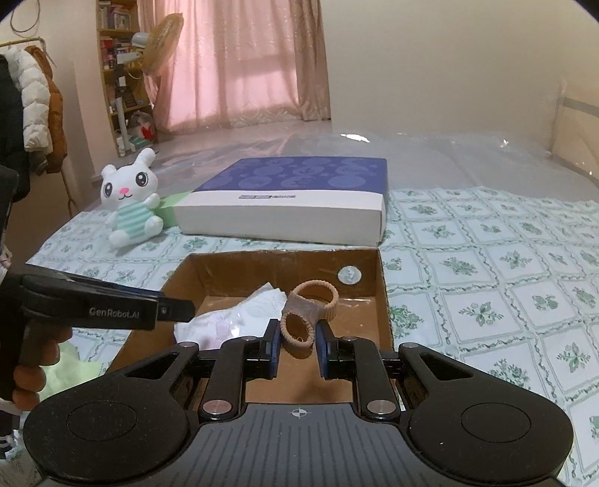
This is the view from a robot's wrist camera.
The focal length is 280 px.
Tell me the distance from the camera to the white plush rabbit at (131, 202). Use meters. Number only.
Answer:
0.451
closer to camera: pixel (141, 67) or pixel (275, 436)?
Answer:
pixel (275, 436)
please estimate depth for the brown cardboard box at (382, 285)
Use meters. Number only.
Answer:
0.241
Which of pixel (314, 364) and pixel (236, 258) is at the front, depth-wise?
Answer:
pixel (314, 364)
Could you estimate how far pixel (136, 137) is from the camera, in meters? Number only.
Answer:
1.665
